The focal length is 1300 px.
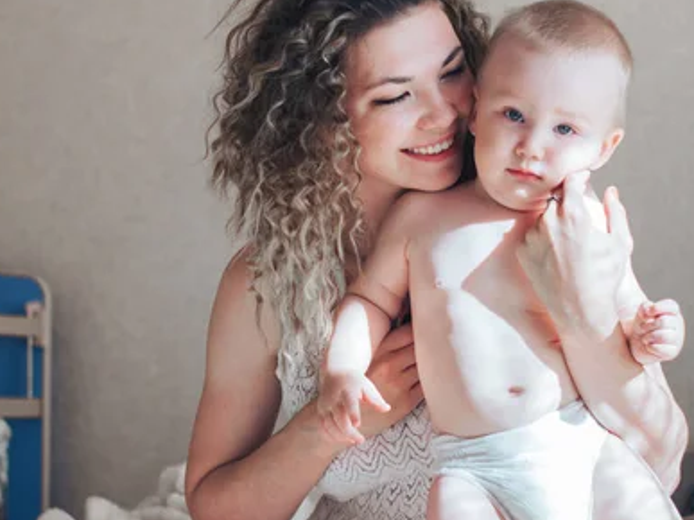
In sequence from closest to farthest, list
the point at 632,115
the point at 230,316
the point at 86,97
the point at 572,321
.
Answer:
the point at 572,321
the point at 230,316
the point at 632,115
the point at 86,97

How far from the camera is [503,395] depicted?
1052 millimetres

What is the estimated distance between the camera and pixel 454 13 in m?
1.24

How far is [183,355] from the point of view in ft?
8.01

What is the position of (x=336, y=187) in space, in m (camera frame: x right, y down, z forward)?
(-0.01, -0.07, 1.19)

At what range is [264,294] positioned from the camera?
1.25 metres

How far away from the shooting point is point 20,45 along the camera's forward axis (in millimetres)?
2529

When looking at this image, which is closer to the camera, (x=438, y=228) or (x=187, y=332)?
(x=438, y=228)

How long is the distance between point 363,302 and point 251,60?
281 millimetres

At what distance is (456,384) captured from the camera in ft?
3.49

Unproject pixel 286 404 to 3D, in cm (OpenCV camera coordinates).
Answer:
(-6, 14, 129)

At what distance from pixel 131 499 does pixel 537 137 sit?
1620 mm

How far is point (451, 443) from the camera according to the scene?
106cm

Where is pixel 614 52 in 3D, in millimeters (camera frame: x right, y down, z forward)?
(221, -171, 1075)

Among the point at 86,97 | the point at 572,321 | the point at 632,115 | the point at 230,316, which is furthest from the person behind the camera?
the point at 86,97

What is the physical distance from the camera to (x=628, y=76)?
110 centimetres

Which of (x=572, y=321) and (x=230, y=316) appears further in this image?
(x=230, y=316)

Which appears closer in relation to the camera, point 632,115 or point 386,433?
point 386,433

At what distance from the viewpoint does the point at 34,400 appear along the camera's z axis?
7.84 ft

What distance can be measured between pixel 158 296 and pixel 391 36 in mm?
1353

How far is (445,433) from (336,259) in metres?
0.22

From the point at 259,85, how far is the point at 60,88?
1.36 metres

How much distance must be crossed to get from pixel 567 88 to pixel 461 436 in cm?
30
